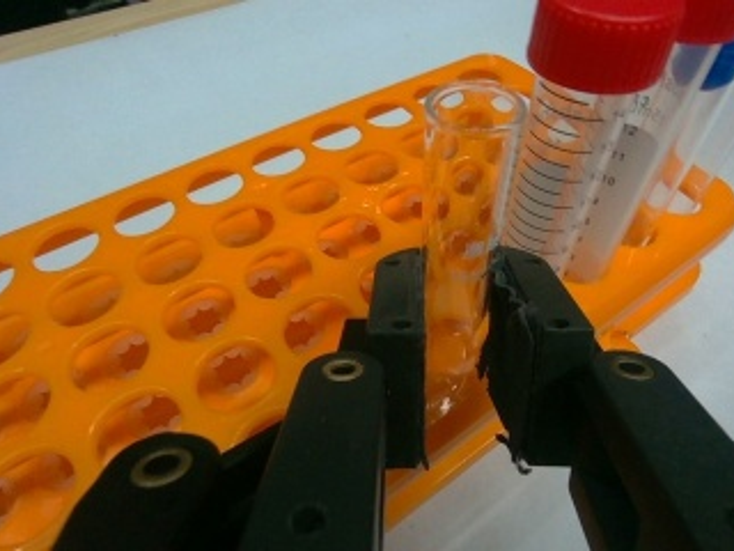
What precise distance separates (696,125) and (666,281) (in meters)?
0.046

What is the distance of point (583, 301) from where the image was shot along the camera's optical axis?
124 millimetres

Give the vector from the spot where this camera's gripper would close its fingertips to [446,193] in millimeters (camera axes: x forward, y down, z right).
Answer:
(-39, -20, -8)

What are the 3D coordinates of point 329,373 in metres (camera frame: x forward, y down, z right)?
(0.070, 0.014, -0.005)

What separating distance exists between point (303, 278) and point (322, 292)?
0.012m

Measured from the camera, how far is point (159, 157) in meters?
0.256

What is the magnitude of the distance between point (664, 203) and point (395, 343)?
0.305ft

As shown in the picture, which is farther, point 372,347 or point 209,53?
point 209,53

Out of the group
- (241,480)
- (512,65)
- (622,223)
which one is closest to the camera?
(241,480)

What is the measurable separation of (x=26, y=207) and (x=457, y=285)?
230mm

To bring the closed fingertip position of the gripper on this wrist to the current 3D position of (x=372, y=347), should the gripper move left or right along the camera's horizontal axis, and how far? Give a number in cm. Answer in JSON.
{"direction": "left", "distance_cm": 1.9}

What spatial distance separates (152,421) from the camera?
12.2cm

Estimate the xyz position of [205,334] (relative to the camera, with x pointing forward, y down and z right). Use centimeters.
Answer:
(13.8, 1.6, -4.3)

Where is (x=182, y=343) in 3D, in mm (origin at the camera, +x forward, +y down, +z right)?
(127, 17, -45)

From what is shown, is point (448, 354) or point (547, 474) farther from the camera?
point (547, 474)

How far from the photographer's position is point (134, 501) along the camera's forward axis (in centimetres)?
5.5

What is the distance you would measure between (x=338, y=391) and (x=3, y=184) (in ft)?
0.835

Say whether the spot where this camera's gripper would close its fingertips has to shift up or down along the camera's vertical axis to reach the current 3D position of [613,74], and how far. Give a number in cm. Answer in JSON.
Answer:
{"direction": "up", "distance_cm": 3.6}

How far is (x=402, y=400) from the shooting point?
0.078 m

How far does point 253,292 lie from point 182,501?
0.084 m

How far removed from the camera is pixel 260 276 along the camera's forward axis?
144 mm

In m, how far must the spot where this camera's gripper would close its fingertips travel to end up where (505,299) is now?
0.029

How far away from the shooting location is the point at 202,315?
5.46 inches

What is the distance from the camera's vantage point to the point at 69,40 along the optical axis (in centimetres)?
37.9

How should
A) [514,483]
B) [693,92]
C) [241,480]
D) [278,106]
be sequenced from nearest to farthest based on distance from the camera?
[241,480], [693,92], [514,483], [278,106]

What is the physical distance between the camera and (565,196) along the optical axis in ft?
0.294

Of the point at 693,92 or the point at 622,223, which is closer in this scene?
the point at 693,92
